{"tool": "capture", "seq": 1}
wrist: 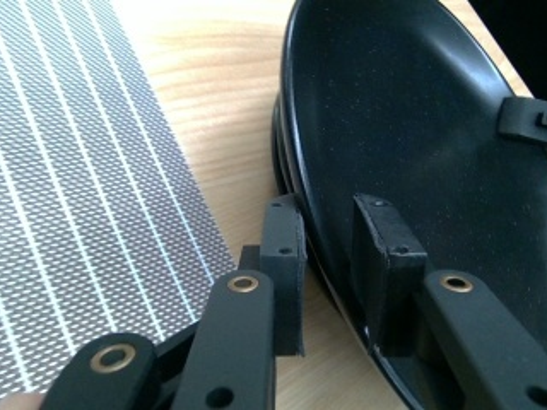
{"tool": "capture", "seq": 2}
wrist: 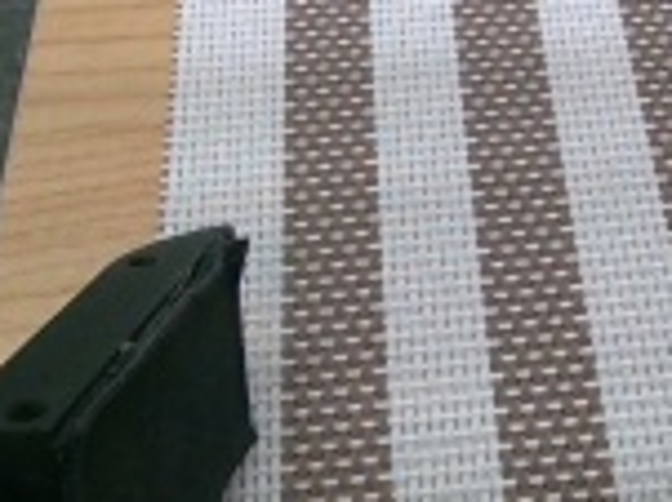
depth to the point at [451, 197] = 11.7 cm
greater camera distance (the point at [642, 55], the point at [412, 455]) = The point at [642, 55]
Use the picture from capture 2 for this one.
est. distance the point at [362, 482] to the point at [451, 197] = 3.6 cm
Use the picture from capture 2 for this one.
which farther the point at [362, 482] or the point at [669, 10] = The point at [669, 10]
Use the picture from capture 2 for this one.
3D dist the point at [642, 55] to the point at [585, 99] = 1.1 cm
